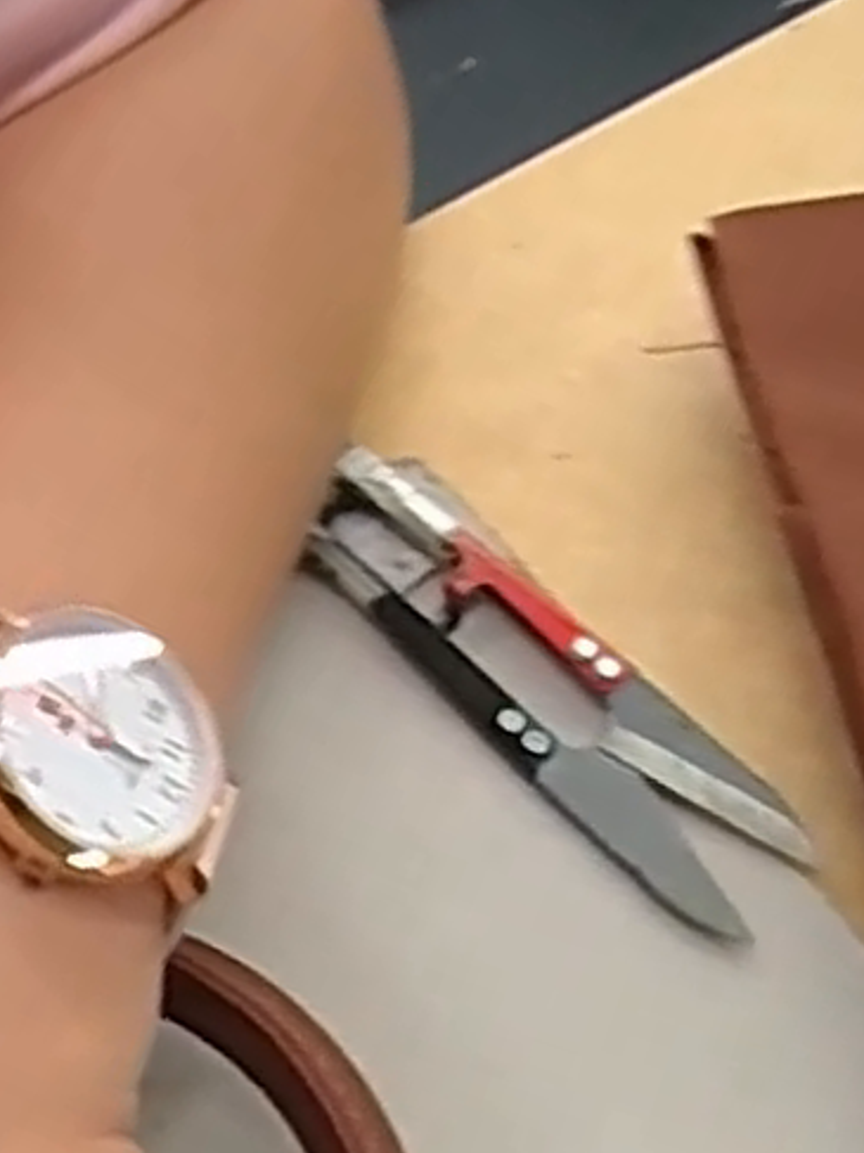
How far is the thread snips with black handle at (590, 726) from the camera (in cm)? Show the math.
Edge pixels: (347, 454), (801, 872)
Actual span ≈ 9.5 cm
Span in the image = √((801 - 347)² + (872 - 454)²) = 617 px
Focal length ≈ 1580 px
Distance from the camera = focal length × actual span / span in the image = 1580 × 9.5 / 617 = 24.3 cm
